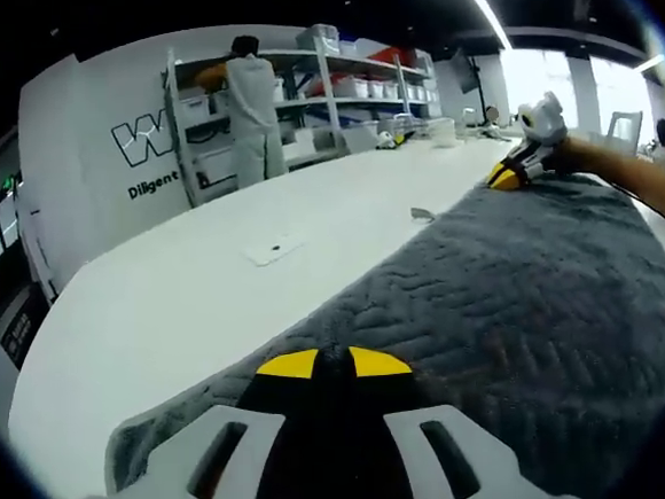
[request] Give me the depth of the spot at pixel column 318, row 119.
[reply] ~284.0 centimeters
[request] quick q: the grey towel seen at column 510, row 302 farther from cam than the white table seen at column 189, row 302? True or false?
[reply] false
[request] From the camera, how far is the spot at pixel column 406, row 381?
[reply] ~8.0 centimeters
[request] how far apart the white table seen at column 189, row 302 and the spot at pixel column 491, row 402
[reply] ~24.4 centimeters
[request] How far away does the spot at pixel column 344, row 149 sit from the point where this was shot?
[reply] ~231.6 centimeters
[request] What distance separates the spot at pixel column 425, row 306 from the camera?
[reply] ~13.0 centimeters
